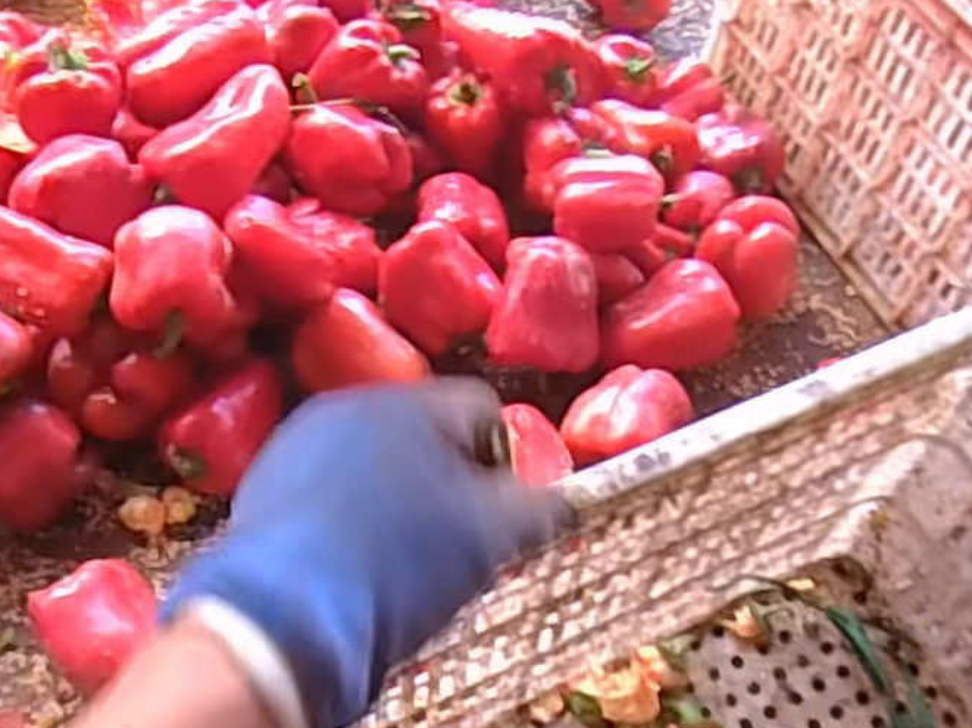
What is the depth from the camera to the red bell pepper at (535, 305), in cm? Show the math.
Edges: (542, 236), (543, 373)
Physical size parallel to the image plane: about 10.2 cm
Size in pixels = sqrt((543 - 542)^2 + (373 - 236)^2) = 137 px
Focal length: about 1050 px
Depth = focal length * physical size / size in pixels = 1050 * 10.2 / 137 = 78.2 cm
